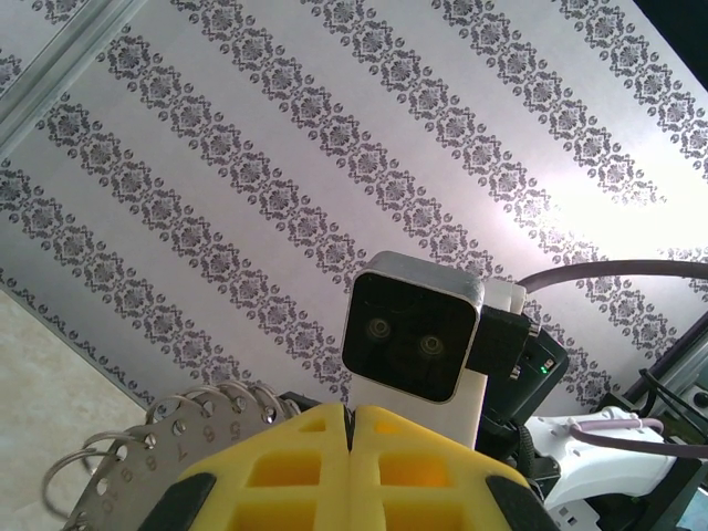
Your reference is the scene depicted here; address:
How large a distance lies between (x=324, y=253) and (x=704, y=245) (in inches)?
24.75

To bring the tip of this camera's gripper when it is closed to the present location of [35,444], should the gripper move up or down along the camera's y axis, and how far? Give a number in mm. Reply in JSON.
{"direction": "down", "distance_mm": 141}

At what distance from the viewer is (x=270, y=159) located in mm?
661

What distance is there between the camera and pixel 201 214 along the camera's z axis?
2.180ft

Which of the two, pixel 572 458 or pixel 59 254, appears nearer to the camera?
pixel 572 458

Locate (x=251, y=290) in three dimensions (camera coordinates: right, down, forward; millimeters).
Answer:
(-148, 33, 682)

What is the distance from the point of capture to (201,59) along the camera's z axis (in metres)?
0.639

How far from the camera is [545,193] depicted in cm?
69.0

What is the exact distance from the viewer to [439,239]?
27.12 inches

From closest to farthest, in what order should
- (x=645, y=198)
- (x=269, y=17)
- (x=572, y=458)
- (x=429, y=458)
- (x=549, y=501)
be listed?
(x=429, y=458) → (x=549, y=501) → (x=572, y=458) → (x=269, y=17) → (x=645, y=198)

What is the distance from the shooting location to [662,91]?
681mm

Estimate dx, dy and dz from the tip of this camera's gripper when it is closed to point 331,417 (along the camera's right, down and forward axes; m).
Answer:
(-0.004, -0.006, -0.010)

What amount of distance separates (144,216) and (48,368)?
0.820 ft

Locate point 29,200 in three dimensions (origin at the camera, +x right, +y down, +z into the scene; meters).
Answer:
(-0.478, -0.103, 0.648)

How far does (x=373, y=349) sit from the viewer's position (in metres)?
0.152

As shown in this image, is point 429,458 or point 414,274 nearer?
point 429,458

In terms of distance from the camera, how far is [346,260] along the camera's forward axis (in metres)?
0.685

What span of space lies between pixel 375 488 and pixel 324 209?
2.054 ft

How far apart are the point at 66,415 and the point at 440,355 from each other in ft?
1.674

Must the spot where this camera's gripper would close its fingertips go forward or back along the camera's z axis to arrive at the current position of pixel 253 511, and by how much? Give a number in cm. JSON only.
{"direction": "back", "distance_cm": 3.4}

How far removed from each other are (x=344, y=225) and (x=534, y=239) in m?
0.307

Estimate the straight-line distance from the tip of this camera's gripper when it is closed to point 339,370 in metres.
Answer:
0.623

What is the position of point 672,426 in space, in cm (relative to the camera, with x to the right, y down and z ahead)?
(51.4, 24.8, 68.0)

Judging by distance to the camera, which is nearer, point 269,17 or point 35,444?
point 35,444

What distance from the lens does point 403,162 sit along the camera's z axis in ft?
2.203

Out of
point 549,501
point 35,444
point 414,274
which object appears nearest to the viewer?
point 414,274

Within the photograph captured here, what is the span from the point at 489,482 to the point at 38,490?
48.4 cm
